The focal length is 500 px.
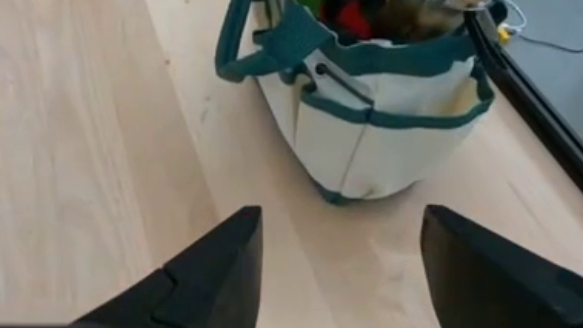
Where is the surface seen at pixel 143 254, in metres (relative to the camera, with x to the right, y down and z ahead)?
(-0.090, 0.055, 0.305)

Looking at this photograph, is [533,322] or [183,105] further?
[183,105]

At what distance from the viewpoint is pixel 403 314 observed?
0.317 meters

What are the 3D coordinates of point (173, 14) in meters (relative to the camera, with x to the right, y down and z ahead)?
(-0.107, -0.135, 0.441)

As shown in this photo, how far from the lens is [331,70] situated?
26.5 centimetres

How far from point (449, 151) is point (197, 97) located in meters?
0.194

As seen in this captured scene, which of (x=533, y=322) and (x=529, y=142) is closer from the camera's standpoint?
(x=533, y=322)

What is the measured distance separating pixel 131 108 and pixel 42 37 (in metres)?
0.103

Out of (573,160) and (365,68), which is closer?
(365,68)

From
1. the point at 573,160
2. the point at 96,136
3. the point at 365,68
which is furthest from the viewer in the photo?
the point at 573,160

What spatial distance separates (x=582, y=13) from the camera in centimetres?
239.3

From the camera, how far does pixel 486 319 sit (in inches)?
3.07

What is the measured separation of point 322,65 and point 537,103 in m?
0.276

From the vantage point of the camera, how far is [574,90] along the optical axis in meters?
1.993

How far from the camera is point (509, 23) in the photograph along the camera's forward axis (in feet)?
7.122

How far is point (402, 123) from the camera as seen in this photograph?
0.276 meters

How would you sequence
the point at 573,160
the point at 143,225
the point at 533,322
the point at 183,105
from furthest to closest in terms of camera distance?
the point at 573,160, the point at 183,105, the point at 143,225, the point at 533,322

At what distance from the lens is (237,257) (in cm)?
8.0

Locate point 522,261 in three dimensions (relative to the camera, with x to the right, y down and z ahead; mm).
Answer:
(36, 15, 78)

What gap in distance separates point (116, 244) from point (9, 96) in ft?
0.472

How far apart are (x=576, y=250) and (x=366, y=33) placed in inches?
9.38

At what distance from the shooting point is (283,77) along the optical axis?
0.946 ft

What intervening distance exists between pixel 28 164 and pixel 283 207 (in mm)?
171
